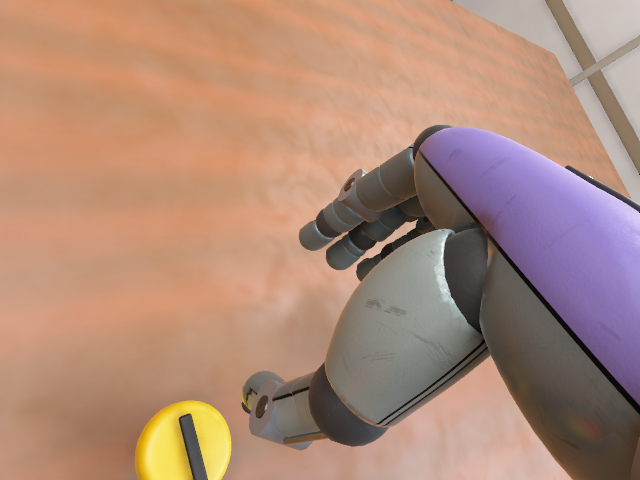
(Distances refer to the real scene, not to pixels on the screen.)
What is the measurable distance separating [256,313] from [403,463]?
0.454ft

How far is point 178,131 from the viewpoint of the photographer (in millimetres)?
263

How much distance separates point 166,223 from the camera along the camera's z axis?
0.23 m

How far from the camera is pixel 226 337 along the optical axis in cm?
23.1

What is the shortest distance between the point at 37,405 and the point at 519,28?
1744mm

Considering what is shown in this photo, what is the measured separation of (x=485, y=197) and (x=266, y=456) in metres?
0.19

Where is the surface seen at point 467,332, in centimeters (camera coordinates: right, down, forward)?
(2.8, 1.8, 7.9)

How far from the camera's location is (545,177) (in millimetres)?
81

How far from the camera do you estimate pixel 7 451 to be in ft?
0.53

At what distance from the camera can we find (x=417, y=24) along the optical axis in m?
0.55

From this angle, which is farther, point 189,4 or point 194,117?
point 189,4

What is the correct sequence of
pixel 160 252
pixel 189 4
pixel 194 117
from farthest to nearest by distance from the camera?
1. pixel 189 4
2. pixel 194 117
3. pixel 160 252

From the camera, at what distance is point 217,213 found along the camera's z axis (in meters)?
0.26

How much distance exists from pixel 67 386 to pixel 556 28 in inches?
66.55

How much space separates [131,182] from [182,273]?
5.8 cm

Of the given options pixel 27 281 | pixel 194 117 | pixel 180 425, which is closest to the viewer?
pixel 180 425

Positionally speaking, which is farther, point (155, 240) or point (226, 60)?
point (226, 60)

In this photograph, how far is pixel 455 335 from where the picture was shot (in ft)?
0.26

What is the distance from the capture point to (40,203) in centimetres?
20.0

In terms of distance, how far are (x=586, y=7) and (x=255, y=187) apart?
5.038 feet

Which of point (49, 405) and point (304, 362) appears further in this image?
point (304, 362)

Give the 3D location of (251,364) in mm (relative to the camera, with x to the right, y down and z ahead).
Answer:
(-38, 70, 234)

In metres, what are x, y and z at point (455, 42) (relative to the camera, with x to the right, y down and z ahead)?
(0.199, -0.289, 0.613)
